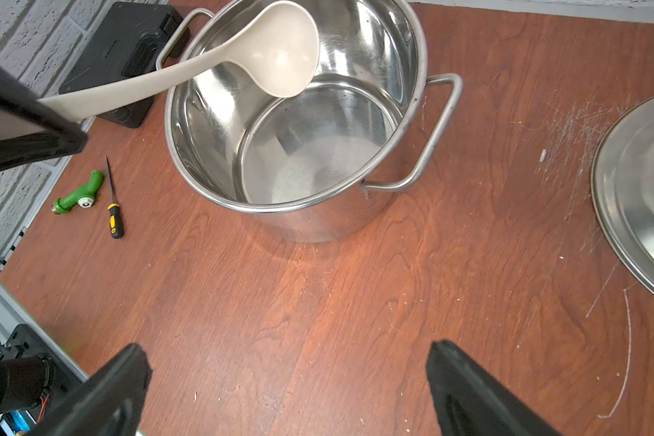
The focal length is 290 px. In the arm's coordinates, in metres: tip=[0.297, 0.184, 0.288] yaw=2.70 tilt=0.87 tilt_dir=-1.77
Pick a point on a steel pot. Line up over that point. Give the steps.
Steel pot: at (374, 23)
Where the gripper would land: (355, 329)
Gap right in the image ≈ 0.051 m
Gap up in the image ≈ 0.303 m
Image right, in the arm's axes = (cos(yaw), sin(yaw)) = (cos(2.70), sin(2.70)) = (-0.904, 0.427)
Image up, in the arm's axes = (-sin(yaw), cos(yaw)) = (-0.427, -0.904)
Move = gap right * image right + gap up * image up = 0.051 * (-0.904, 0.427) + 0.303 * (-0.427, -0.904) = (-0.175, -0.252) m
Target = tip + move = (0.297, 0.184) + (-0.175, -0.252) = (0.122, -0.068) m
Length of the move = sqrt((-0.175)^2 + (-0.252)^2) = 0.307 m
Lined up to begin with (within 0.02 m)? 0.307 >= 0.02, so no
